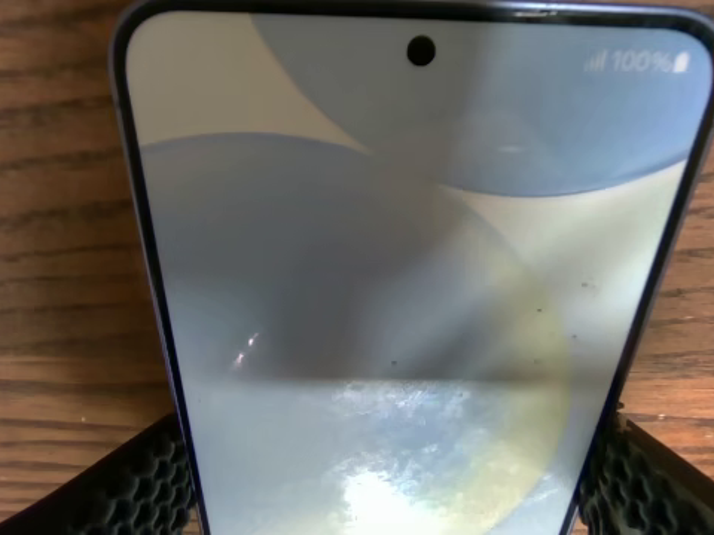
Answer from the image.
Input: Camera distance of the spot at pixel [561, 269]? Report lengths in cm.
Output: That's 7.0 centimeters.
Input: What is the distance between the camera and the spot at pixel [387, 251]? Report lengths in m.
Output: That's 0.070 meters.
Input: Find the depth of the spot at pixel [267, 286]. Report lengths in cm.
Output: 7.3 centimeters from the camera.
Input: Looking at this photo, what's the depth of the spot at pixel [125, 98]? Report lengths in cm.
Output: About 6.2 centimeters.
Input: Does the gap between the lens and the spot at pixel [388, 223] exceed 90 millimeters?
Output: no
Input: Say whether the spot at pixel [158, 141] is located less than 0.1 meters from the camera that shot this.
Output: yes
